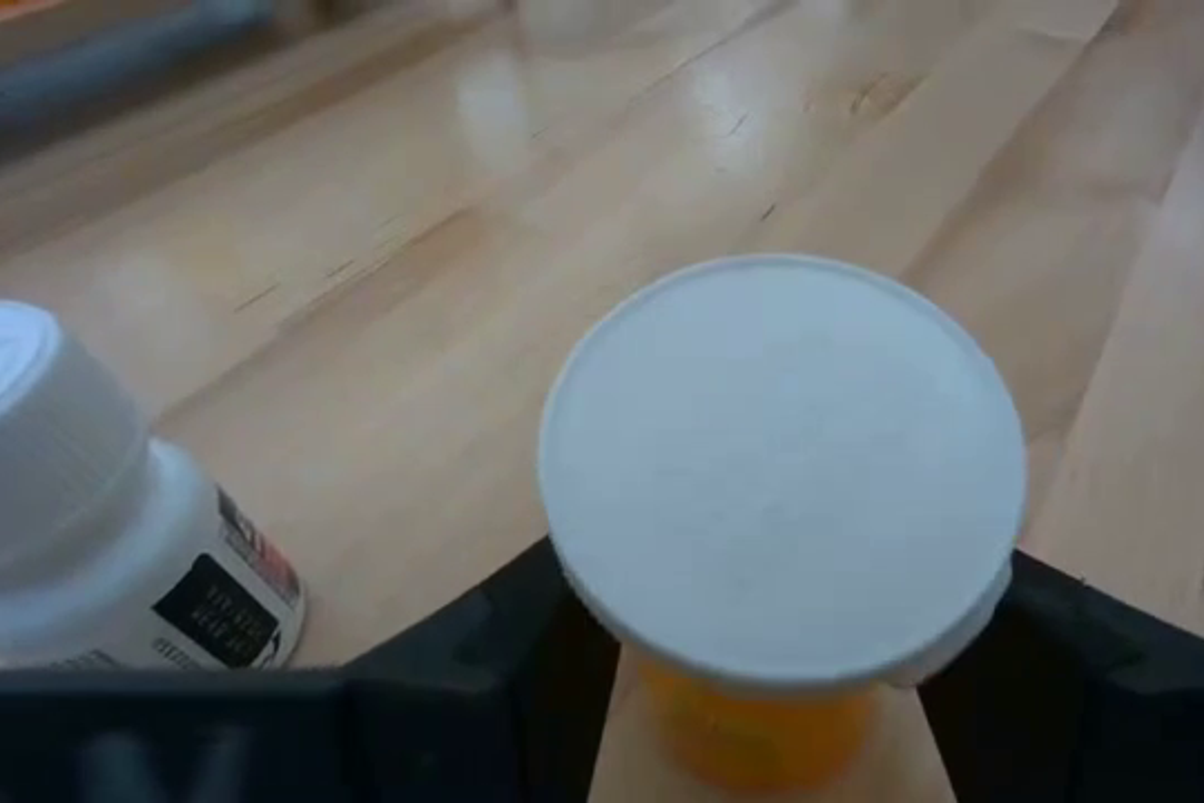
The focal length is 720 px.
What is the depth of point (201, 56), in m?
0.34
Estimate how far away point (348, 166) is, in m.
0.26
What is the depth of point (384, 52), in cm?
33.0
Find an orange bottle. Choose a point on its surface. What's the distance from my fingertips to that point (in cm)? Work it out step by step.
Where the fingertips would meet: pixel (763, 534), depth: about 11.0 cm
Orange bottle: pixel (783, 502), depth: about 6.1 cm
Forward = object depth - fingertip depth = 6.1 - 11.0 = -4.9 cm
Right of the fingertips: about -0.3 cm
Down from the fingertips: about -1.1 cm
Straight-line distance = sqrt(forward^2 + right^2 + down^2) = sqrt((-4.9)^2 + (-0.3)^2 + (-1.1)^2) = 5.0 cm
